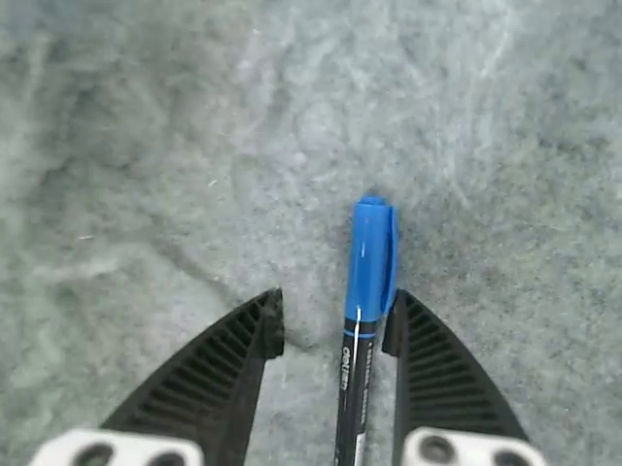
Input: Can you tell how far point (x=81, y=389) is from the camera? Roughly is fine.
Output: 165mm
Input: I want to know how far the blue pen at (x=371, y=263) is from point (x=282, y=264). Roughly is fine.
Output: 33mm
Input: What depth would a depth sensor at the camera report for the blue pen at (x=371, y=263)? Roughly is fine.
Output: 142mm
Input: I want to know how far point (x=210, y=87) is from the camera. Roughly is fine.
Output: 148mm
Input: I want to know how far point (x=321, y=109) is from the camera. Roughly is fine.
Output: 147mm
